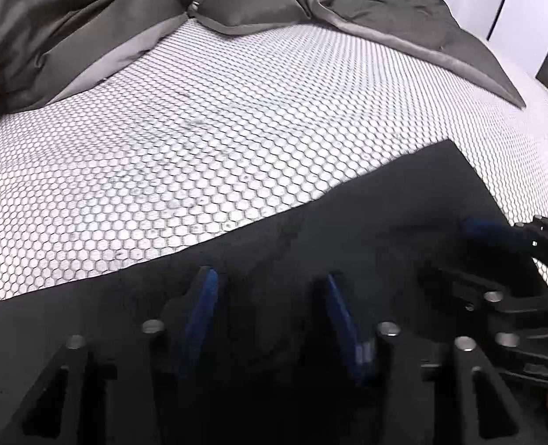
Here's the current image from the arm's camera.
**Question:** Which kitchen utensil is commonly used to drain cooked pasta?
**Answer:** A colander

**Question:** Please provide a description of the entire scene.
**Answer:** A pale surface with a repeating cell pattern extends across the view, with grey fabric-like material lying along the top. A large black area fills the lower part of the picture. Dark mechanical parts, some with blue sections, appear at the bottom and on the right side.

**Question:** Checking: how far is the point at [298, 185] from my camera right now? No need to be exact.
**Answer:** 21 centimetres

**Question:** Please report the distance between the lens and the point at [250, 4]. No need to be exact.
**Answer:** 32 centimetres

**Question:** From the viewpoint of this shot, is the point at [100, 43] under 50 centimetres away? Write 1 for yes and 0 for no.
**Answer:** 1

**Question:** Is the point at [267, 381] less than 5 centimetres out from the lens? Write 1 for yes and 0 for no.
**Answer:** 0

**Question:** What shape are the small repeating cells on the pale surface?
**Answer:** Roughly hexagonal, like a honeycomb

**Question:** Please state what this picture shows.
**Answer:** The picture shows a close view of a pale patterned surface, grey material behind it, a black area in front, and dark mechanical parts near the edges.

